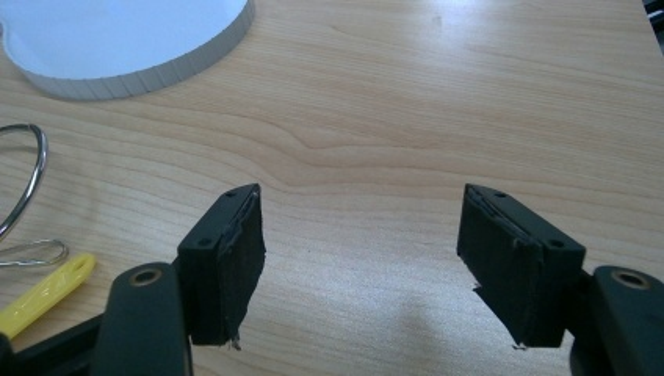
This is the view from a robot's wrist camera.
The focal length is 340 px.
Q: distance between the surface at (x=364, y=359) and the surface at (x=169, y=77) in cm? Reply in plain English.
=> 19.3 centimetres
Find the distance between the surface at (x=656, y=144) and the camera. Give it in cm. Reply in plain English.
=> The depth is 17.1 centimetres.
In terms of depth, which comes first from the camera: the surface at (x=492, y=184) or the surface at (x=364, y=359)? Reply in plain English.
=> the surface at (x=364, y=359)
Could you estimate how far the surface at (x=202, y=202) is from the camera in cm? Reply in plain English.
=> Estimated at 16.4 centimetres.
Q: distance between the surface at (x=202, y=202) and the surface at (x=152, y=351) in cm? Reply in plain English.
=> Approximately 12.2 centimetres.
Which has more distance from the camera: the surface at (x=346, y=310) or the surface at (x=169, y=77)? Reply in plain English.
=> That's the surface at (x=169, y=77).
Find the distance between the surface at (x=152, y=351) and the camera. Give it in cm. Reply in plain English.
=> About 4.9 centimetres from the camera.
